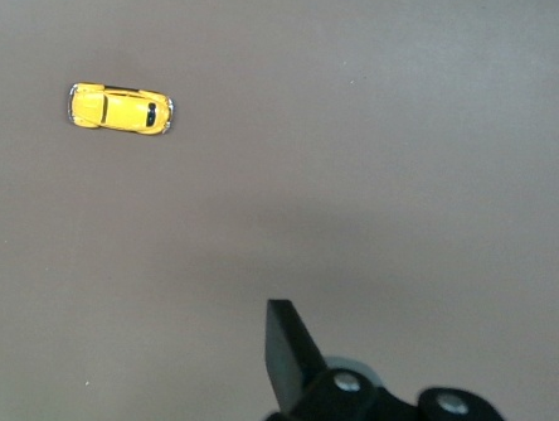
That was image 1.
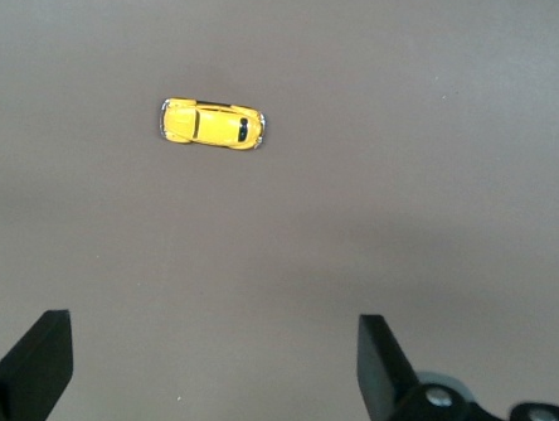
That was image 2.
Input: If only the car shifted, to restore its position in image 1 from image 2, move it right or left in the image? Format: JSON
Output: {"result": "left"}
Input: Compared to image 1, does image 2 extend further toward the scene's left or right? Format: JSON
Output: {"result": "left"}
